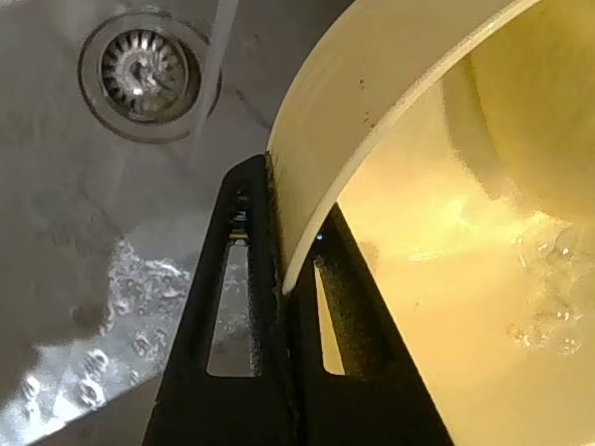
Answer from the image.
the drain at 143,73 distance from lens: 527 millimetres
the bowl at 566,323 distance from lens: 190 millimetres
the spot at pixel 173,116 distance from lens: 528 millimetres
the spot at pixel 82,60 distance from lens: 514 millimetres
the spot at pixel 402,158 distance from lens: 182 millimetres
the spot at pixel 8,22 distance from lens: 501 millimetres
